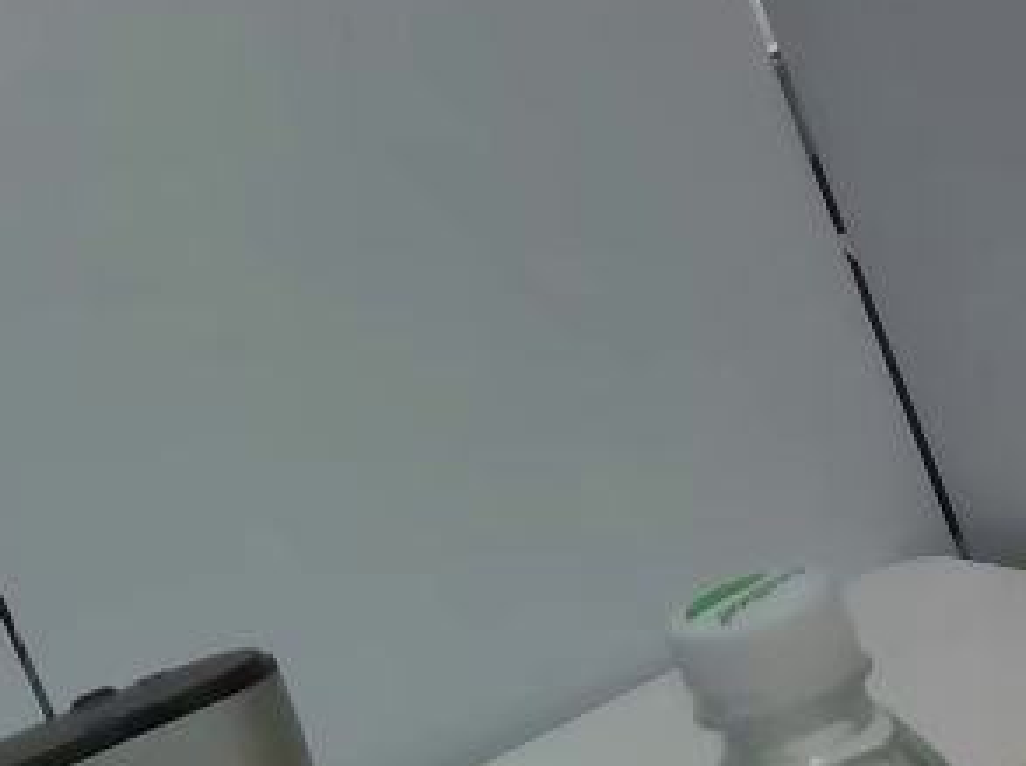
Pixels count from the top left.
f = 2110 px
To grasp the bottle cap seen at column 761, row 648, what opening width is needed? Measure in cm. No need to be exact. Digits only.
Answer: 3
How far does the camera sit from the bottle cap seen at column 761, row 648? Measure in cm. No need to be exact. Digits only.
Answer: 38
